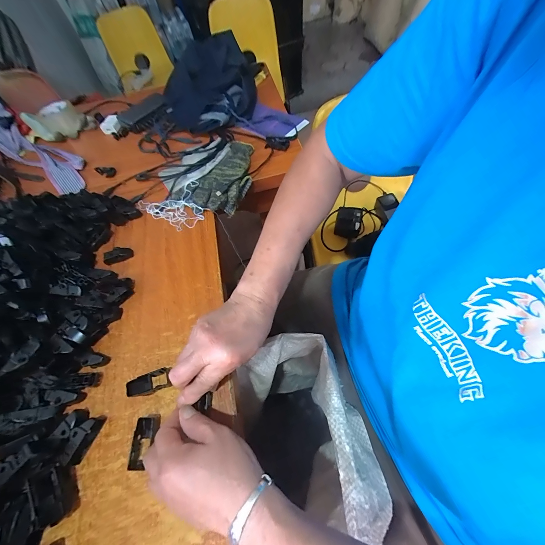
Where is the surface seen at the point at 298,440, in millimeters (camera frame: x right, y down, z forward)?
(66, 432, 643)

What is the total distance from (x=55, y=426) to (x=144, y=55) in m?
2.028

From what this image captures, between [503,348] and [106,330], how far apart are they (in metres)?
0.440

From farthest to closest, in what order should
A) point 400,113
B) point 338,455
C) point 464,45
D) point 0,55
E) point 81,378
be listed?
point 0,55 → point 81,378 → point 338,455 → point 400,113 → point 464,45

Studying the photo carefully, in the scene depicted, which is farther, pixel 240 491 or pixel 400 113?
pixel 400 113

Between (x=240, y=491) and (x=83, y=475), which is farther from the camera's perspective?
(x=83, y=475)

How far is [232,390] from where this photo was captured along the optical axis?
31.1cm

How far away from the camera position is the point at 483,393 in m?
0.181

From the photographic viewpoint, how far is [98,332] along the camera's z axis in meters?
0.350

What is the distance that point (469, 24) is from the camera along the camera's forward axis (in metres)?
0.168

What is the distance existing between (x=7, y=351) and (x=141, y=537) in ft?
0.935

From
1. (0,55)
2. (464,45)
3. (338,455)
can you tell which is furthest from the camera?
(0,55)

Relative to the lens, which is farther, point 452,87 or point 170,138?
point 170,138

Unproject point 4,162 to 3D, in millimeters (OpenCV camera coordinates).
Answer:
(-644, -265, 602)

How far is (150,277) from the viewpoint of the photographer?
1.328 feet

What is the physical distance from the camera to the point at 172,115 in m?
0.590

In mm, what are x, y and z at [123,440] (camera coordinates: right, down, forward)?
(-177, 200, 297)

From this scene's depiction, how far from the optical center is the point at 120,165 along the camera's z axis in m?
0.547

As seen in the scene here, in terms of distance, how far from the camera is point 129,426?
304 mm

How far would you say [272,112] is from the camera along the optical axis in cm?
60.8

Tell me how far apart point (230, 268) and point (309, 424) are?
613mm

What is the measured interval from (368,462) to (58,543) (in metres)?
0.337

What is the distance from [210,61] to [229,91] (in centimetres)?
17.3
